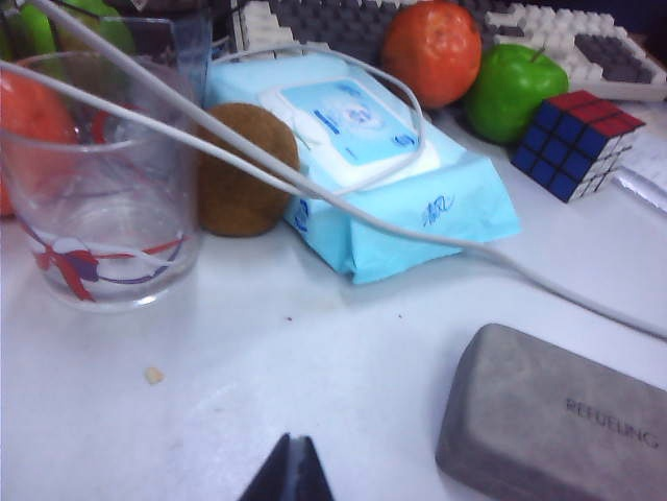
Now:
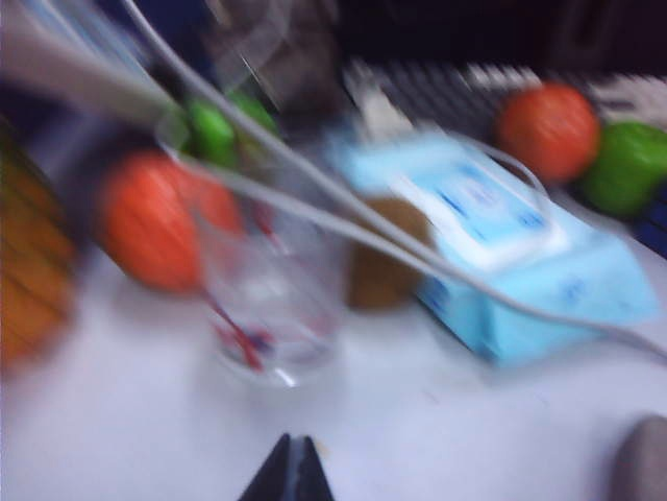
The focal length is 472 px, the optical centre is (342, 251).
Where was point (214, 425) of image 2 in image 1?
[32, 357]
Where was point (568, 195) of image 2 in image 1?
[454, 121]
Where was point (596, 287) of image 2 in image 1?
[459, 205]
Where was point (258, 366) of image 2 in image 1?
[83, 291]
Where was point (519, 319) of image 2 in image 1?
[378, 237]
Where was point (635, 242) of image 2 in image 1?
[511, 168]
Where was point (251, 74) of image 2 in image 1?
out of view
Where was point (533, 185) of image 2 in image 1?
[411, 104]
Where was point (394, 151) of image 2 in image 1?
[270, 64]
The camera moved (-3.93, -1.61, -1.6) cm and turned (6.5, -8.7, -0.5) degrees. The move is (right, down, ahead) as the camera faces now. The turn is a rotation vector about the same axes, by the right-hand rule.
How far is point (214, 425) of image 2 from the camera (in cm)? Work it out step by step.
Match in image 1: (32, 357)
Lens distortion: small
With the camera's turn undone = (32, 357) rotated by (-6.5, 8.7, 0.5) degrees = (117, 401)
Shift in x = 117 − 214 = -97 px
Pixels from centre = 117 − 342 = -225 px
Depth = (focal length × move right − pixels from centre × move ahead) / shift = (472 × (-3.93) − (-225) × (-1.6)) / (-97) = (-1854.96 − 360) / (-97) = -2214.96 / (-97) = 22.8 cm
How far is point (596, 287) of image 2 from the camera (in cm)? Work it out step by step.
Match in image 1: (459, 205)
Lens distortion: small
With the camera's turn undone = (459, 205) rotated by (-6.5, 8.7, 0.5) degrees = (538, 259)
Shift in x = 538 − 596 = -58 px
Pixels from centre = 538 − 342 = 196 px
Depth = (focal length × move right − pixels from centre × move ahead) / shift = (472 × (-3.93) − 196 × (-1.6)) / (-58) = (-1854.96 − (-313.6)) / (-58) = -1541.36 / (-58) = 26.6 cm
